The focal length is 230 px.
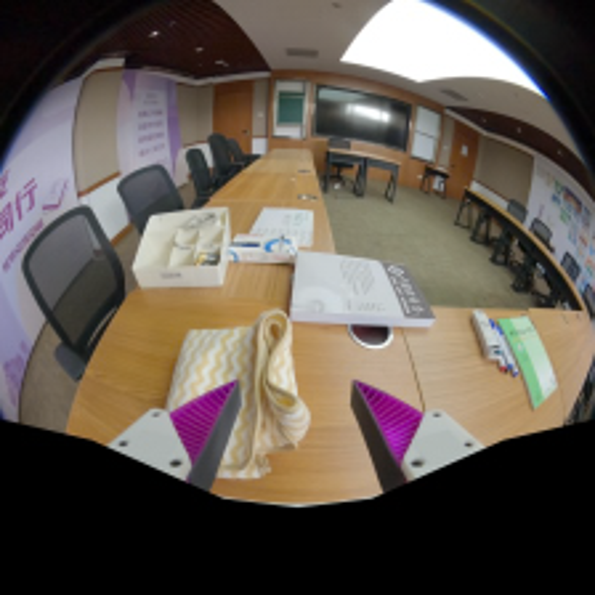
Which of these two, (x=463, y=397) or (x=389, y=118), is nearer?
(x=463, y=397)

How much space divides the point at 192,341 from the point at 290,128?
546.0 cm

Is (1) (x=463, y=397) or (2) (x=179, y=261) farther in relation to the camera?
(2) (x=179, y=261)

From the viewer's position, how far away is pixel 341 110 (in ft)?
12.56

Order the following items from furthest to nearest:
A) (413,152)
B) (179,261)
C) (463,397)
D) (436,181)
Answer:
(436,181), (413,152), (179,261), (463,397)

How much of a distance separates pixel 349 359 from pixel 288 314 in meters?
0.14

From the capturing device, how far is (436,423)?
8.2 centimetres

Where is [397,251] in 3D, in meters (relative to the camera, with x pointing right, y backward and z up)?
(1.037, -2.248, 0.477)

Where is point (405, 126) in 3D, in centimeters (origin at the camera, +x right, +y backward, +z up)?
(254.4, -390.9, 404.6)

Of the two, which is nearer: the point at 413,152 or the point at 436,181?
the point at 413,152

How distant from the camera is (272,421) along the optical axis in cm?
22.6

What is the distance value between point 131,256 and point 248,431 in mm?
2599

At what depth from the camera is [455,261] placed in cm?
225.2

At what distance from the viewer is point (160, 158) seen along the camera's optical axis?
9.405 ft

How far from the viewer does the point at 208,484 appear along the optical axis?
2.62 inches

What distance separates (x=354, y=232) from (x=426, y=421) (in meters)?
2.58

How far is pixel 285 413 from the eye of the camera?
0.19 metres

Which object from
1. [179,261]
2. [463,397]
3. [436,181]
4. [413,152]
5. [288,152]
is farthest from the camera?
[436,181]

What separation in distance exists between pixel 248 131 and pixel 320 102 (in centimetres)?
177.4

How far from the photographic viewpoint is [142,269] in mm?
421

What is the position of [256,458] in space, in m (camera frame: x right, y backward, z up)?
(-0.047, -0.212, -0.182)

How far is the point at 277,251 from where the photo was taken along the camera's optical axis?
53.3 centimetres

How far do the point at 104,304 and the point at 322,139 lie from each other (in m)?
5.30
